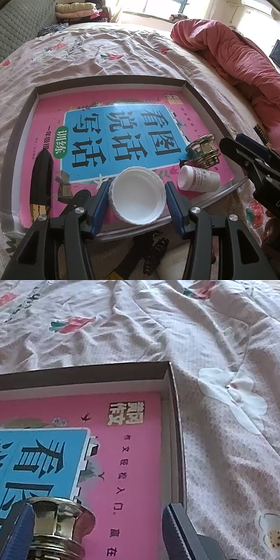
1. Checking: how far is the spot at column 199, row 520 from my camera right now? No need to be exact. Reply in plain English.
It's about 16 centimetres away.
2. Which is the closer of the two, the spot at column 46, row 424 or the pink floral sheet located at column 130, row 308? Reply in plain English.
Should be the spot at column 46, row 424.
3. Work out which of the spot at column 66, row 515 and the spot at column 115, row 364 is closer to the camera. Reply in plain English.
Going with the spot at column 66, row 515.
